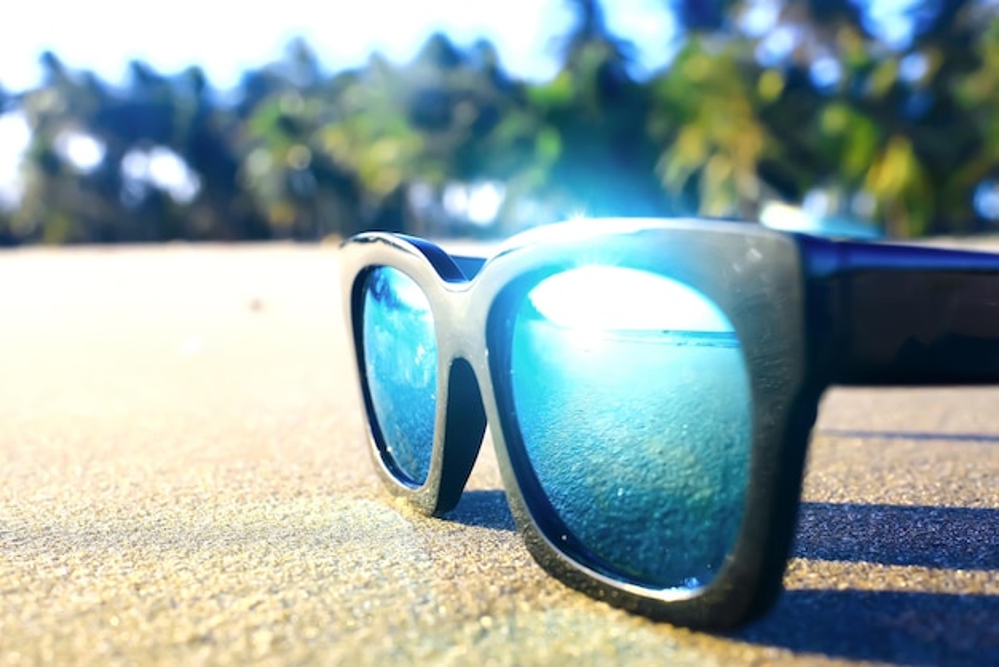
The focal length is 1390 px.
[request] depth from camera for the blue mirrored lens at x=635, y=423
Answer in centimetres.
[reply] about 24 centimeters
